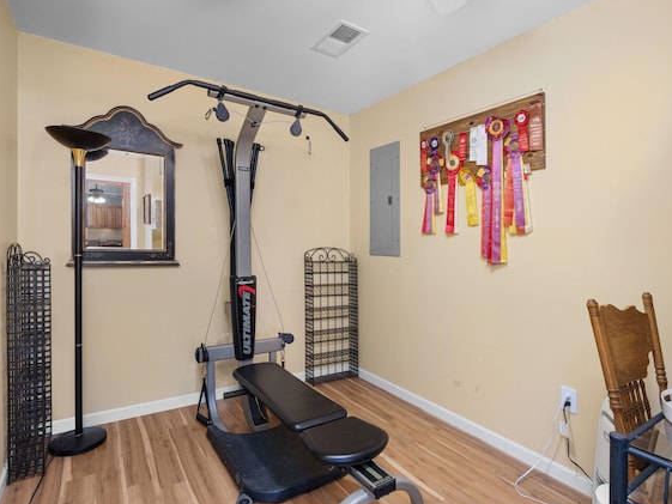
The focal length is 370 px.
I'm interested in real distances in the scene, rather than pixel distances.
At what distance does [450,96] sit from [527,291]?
4.75 ft

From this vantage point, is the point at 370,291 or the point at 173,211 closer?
the point at 173,211

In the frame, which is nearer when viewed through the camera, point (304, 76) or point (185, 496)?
point (185, 496)

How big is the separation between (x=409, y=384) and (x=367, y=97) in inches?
96.3

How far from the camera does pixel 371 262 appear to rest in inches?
135

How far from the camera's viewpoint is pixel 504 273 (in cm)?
228

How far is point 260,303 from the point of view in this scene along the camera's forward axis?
321 cm

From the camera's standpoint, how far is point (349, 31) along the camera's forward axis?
2226 mm

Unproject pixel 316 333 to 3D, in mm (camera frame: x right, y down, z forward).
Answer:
(-176, 759, 3468)

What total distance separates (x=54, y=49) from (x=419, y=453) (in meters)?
3.42

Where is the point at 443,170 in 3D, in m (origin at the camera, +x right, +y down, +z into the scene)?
(0.78, -0.59, 2.69)

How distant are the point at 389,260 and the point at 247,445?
178 centimetres

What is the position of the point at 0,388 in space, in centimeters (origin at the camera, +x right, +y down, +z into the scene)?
(-166, 68, 186)

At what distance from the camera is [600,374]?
1.82 metres

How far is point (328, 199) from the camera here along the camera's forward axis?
3585mm

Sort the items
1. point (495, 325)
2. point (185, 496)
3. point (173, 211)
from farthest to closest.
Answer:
1. point (173, 211)
2. point (495, 325)
3. point (185, 496)

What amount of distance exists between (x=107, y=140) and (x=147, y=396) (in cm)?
179

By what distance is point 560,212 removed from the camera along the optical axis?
2006 mm

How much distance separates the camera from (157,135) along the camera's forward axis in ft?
8.93

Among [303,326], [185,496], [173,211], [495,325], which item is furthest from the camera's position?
[303,326]

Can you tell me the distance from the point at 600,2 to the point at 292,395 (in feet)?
8.38

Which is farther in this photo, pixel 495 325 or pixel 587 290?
pixel 495 325

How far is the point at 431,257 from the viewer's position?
2794 millimetres
